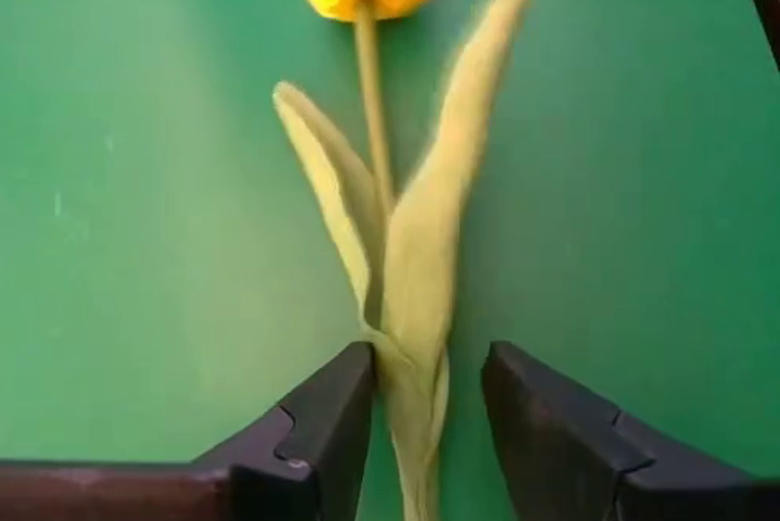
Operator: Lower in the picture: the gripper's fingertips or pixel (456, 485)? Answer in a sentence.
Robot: Pixel (456, 485) is lower in the picture.
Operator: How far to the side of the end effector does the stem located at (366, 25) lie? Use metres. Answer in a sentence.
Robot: Measured sideways from the fingers, the position of the stem located at (366, 25) is 0.011 m to the left.
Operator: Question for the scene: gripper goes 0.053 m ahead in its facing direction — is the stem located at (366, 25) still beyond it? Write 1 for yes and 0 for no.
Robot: 0
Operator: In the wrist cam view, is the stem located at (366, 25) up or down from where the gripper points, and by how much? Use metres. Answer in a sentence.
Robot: The vertical component of the stem located at (366, 25)'s offset from the gripper axis, in the wrist image, is 0.070 m up.
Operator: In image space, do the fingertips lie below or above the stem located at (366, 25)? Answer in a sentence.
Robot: In the picture, the fingertips are below the stem located at (366, 25).
